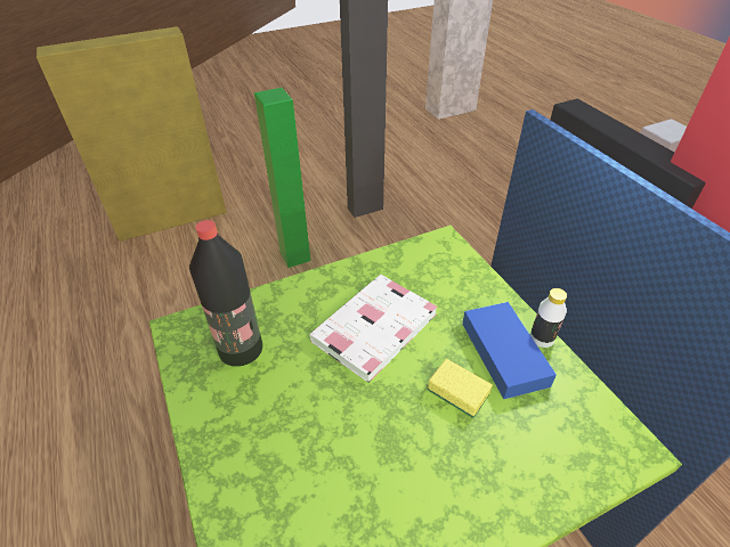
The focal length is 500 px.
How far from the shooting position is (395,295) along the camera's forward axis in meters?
1.07

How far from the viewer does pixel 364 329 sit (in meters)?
1.00

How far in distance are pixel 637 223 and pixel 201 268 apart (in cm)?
81.7

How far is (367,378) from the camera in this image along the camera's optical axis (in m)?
0.94

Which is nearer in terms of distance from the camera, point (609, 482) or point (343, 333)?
point (609, 482)

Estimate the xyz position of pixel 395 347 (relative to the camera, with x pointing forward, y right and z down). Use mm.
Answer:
(972, 59, 143)

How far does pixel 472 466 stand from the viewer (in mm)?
824

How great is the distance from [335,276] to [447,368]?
358 millimetres

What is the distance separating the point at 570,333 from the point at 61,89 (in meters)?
2.04

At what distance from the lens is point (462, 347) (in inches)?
39.45

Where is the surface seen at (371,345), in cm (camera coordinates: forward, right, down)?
(97.5, 1.2, 14.1)

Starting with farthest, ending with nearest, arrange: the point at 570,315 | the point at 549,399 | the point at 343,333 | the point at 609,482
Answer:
the point at 570,315, the point at 343,333, the point at 549,399, the point at 609,482

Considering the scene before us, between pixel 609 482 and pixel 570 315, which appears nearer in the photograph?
pixel 609 482

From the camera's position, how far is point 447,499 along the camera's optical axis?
0.79 m

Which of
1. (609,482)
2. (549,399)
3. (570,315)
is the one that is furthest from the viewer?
(570,315)

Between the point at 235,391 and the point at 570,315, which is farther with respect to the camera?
the point at 570,315

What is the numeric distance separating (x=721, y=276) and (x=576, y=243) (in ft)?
1.07

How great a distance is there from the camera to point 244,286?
0.87 m

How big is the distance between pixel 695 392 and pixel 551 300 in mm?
349

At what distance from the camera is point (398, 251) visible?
3.983 feet

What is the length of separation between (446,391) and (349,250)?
1583mm

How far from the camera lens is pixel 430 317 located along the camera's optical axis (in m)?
1.05

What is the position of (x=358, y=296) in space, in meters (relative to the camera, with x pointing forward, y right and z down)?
(1.070, -0.013, 0.050)
